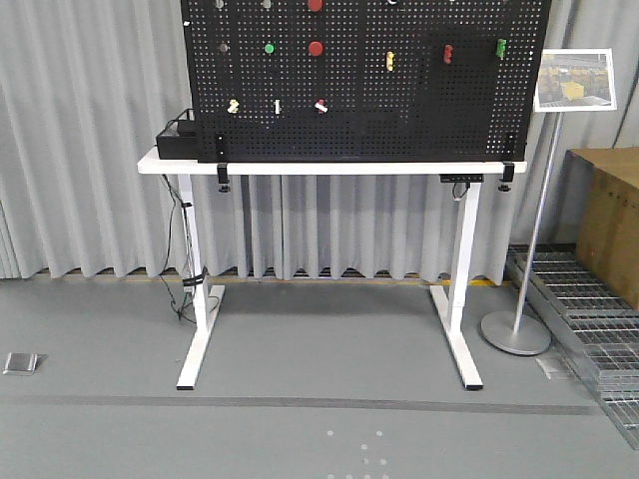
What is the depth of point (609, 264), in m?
1.945
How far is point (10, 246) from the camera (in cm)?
241.1
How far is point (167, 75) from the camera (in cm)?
210.9
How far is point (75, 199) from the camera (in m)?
2.343
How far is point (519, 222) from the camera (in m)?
2.556
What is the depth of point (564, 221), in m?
2.514
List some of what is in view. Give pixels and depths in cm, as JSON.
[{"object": "black perforated pegboard panel", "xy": [285, 81], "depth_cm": 137.3}, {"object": "green toggle knob", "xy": [501, 43], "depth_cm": 133.9}, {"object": "sign stand with photo", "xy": [569, 79], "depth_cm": 164.4}, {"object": "grey curtain", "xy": [87, 87], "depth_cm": 209.8}, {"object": "red toggle knob", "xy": [448, 49], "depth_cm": 134.8}, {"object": "cardboard box", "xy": [602, 183], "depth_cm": 200.7}]
